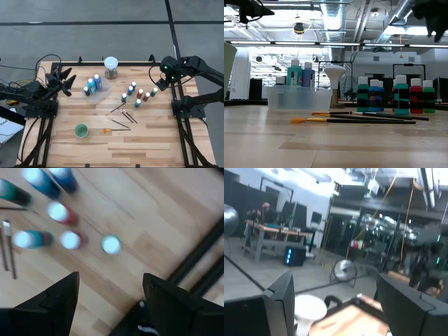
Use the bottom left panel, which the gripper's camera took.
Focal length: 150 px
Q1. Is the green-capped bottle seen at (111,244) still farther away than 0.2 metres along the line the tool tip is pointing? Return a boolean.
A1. false

